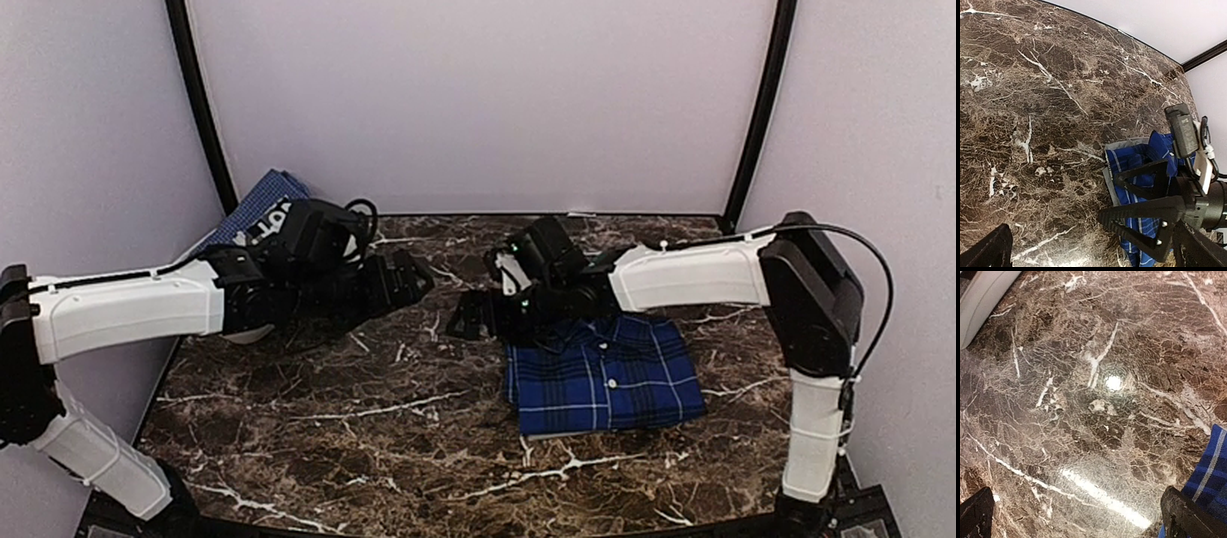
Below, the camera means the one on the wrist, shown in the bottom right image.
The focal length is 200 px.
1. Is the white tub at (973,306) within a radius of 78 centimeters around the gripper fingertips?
yes
